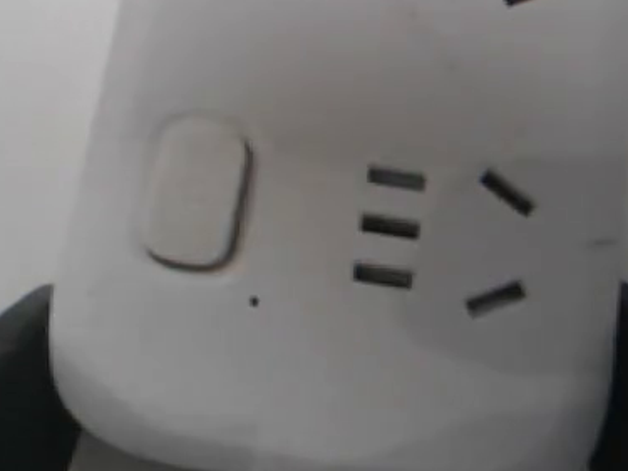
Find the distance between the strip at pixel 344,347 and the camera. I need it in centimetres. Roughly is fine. 9 centimetres
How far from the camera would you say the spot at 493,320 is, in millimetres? 95 millimetres
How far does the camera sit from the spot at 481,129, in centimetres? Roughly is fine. 10 centimetres
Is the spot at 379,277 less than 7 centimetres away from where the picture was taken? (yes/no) no
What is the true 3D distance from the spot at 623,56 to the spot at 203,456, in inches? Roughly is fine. 3 inches
